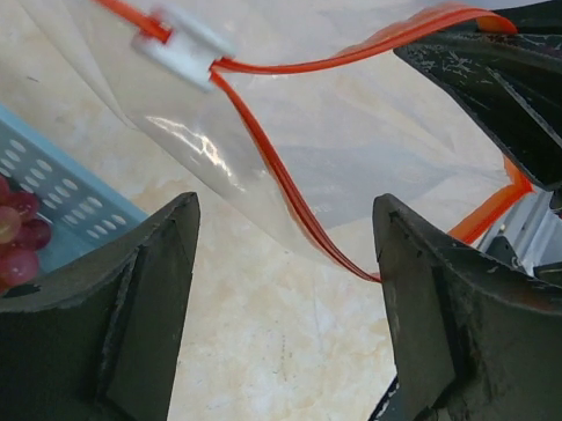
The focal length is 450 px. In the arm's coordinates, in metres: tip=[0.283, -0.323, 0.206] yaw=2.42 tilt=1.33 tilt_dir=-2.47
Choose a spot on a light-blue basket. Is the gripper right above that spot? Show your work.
Light-blue basket: at (88, 215)
Going straight down, the gripper lands at: (126, 271)
Error right in the picture ~ -0.038 m
Error up in the picture ~ 0.022 m
Picture right, in the arm's axes = (cos(yaw), sin(yaw)) = (cos(2.42), sin(2.42)) = (-0.751, 0.661)
Picture up, in the arm's axes = (-sin(yaw), cos(yaw)) = (-0.661, -0.751)
Move = error right * picture right + error up * picture up = -0.038 * (-0.751, 0.661) + 0.022 * (-0.661, -0.751) = (0.014, -0.042) m
Target = tip + move = (0.283, -0.323) + (0.014, -0.042) = (0.297, -0.365) m
Distance to move = sqrt(0.014**2 + (-0.042)**2) = 0.044 m
Lined up (within 0.02 m)? 0.044 >= 0.02, so no
